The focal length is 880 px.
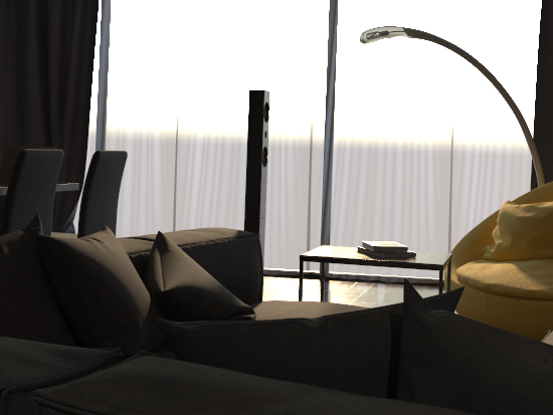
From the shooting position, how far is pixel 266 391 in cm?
115

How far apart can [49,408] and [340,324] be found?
452 millimetres

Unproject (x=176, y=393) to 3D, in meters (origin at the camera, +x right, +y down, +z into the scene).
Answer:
(-0.13, 0.23, 1.15)

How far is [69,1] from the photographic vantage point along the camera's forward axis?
7.11m

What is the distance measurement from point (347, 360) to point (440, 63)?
569 centimetres

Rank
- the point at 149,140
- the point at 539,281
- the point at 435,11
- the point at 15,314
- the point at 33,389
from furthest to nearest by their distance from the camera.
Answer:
the point at 149,140 > the point at 435,11 > the point at 539,281 > the point at 15,314 > the point at 33,389

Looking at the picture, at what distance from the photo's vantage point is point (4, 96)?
23.6 feet

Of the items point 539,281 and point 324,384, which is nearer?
point 324,384

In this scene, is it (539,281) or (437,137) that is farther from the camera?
(437,137)

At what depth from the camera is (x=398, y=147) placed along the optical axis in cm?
682

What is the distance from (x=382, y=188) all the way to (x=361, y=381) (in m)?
5.63

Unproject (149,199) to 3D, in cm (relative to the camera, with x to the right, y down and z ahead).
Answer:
(-103, -7, 722)

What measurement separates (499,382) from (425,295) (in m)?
5.24

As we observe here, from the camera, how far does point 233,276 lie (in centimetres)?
337

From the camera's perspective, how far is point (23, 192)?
3.93 meters

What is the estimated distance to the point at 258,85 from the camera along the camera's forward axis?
22.8 feet

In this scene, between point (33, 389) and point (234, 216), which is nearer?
point (33, 389)

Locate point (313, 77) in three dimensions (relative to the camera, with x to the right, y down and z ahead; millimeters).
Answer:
(290, -1024, 6919)

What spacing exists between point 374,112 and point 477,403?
18.9 feet

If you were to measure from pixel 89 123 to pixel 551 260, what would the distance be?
161 inches

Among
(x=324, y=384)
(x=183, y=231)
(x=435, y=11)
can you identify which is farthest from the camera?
(x=435, y=11)

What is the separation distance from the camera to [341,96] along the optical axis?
693cm

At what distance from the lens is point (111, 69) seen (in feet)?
23.6
